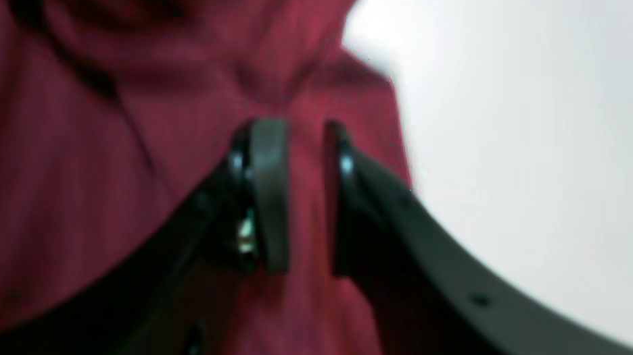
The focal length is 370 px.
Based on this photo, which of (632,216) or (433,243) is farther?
(632,216)

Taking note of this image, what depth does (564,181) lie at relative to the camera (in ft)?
0.456

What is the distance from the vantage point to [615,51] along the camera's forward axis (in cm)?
14.5

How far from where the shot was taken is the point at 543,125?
0.141 metres

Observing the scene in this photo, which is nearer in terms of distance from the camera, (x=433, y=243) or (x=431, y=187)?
(x=433, y=243)

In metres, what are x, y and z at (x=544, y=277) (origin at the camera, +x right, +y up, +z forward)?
(0.082, -0.036, 0.137)

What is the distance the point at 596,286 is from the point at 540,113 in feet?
0.216

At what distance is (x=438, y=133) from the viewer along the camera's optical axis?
0.140 metres

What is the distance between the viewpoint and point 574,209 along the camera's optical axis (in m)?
0.137

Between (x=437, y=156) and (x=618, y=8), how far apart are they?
0.310 feet

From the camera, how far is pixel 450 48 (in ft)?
0.469

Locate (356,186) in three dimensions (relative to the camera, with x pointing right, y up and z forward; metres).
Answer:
(0.009, -0.002, 0.088)

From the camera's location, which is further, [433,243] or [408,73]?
[408,73]

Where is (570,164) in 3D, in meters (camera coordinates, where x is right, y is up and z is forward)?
(0.094, 0.005, 0.140)

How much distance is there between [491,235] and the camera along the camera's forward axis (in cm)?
13.7

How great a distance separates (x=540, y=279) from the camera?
0.136m

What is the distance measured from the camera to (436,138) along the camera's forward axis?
0.140m

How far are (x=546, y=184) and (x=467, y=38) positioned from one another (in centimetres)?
6.2

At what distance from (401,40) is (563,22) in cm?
6.4

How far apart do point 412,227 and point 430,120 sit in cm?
7.8

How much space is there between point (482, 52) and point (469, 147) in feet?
0.123
